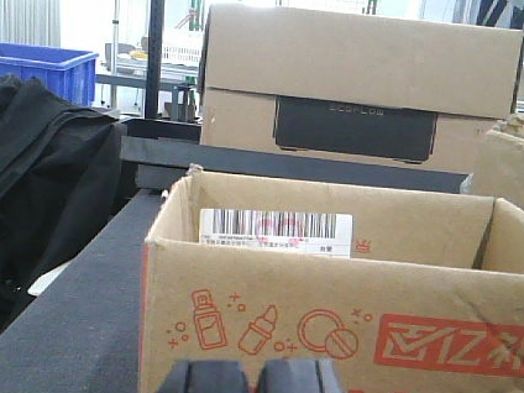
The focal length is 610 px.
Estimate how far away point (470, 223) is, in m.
0.37
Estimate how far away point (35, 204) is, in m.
1.06
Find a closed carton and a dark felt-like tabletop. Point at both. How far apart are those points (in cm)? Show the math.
Closed carton: at (355, 80), depth: about 89.4 cm
Dark felt-like tabletop: at (47, 378), depth: about 42.1 cm
Offset in the image plane: about 43.6 cm
Depth offset = 89.4 - 42.1 = 47.3 cm
Straight-line distance = sqrt(offset in the image plane^2 + depth offset^2) = sqrt(43.6^2 + 47.3^2) = 64.3 cm
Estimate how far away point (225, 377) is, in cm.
9.3
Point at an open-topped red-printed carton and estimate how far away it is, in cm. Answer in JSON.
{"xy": [392, 366], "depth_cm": 24.7}
